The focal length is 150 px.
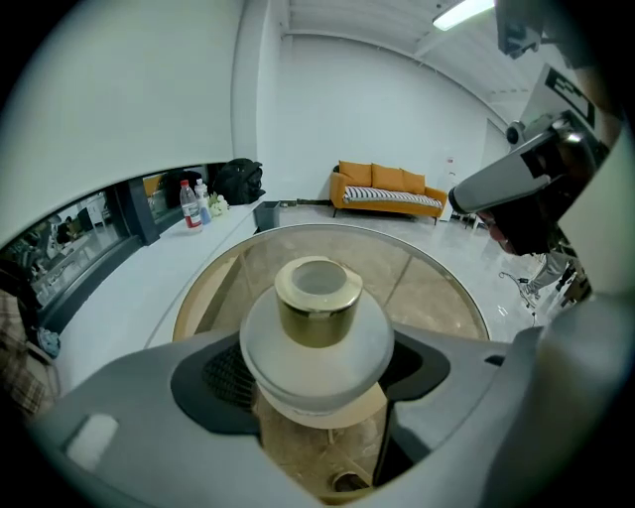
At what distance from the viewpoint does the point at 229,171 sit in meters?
0.87

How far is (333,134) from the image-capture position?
1.80m

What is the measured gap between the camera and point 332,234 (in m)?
0.53

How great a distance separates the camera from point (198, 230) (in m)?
0.56

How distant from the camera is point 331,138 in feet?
6.02

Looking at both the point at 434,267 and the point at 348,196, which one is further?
the point at 348,196

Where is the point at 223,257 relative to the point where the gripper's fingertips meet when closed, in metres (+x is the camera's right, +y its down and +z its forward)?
(-0.237, -0.043, 0.229)

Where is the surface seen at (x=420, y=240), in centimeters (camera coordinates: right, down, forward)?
(121.6, -15.0, 155.0)

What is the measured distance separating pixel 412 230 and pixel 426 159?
1.49m

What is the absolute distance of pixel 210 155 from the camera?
751mm

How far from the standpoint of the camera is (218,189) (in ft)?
2.83

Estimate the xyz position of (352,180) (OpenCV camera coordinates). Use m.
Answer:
(0.515, -1.036, 1.964)

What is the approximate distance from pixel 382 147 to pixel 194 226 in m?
2.56

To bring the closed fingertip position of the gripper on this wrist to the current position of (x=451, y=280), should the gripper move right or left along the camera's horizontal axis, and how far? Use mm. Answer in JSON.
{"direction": "right", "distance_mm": 333}

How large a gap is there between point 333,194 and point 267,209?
3.427ft

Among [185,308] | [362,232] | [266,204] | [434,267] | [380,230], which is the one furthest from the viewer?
[380,230]

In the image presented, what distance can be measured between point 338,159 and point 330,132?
0.41 m

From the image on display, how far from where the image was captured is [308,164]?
2.02 meters

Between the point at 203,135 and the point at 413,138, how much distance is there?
2780 mm

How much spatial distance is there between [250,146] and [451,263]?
7.110 feet

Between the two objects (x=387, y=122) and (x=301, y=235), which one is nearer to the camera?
(x=301, y=235)

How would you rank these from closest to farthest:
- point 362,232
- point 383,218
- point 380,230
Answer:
point 362,232 → point 380,230 → point 383,218

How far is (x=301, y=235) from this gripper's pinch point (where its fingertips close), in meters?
0.42

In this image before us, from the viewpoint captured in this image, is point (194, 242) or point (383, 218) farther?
point (383, 218)

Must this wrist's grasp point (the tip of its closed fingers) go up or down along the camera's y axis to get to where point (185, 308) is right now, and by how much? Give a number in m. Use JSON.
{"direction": "down", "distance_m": 0.035}

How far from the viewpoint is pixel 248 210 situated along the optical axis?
104.1 centimetres

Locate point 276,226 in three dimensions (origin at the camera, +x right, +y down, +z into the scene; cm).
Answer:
(-37.2, -25.0, 136.6)
